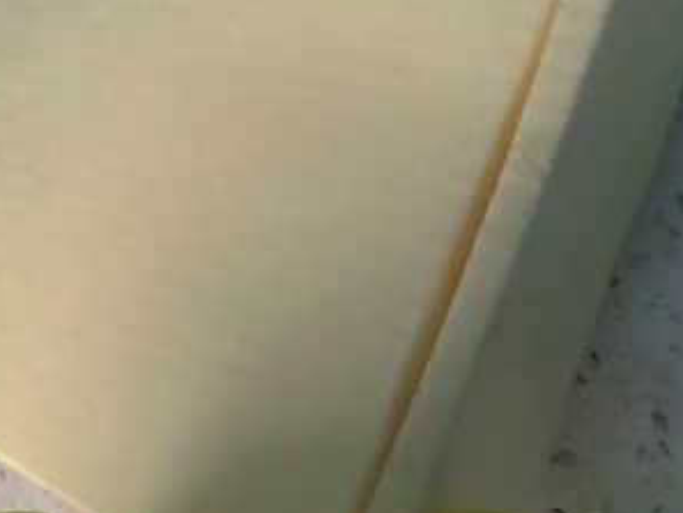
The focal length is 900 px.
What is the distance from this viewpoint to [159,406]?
4.31 inches

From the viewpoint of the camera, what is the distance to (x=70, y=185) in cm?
12.7

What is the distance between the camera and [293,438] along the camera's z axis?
10.0 cm

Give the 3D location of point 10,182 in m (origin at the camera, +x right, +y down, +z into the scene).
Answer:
(-0.051, -0.011, 0.133)

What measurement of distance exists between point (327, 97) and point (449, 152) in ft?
0.06

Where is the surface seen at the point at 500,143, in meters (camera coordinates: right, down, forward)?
(0.017, -0.012, 0.101)

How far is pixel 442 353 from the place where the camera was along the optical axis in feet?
0.32

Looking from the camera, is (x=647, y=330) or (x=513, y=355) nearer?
(x=513, y=355)

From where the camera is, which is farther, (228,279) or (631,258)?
(631,258)

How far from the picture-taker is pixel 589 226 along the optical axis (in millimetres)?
120

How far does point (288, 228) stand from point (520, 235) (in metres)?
0.03

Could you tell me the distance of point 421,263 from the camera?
10.1 centimetres

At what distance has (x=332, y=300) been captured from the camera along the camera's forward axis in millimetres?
103

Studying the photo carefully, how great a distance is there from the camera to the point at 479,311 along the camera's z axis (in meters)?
0.10

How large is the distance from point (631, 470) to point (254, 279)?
0.07 meters

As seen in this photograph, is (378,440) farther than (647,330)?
No

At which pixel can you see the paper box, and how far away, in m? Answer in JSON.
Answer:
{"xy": [228, 169], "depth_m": 0.114}
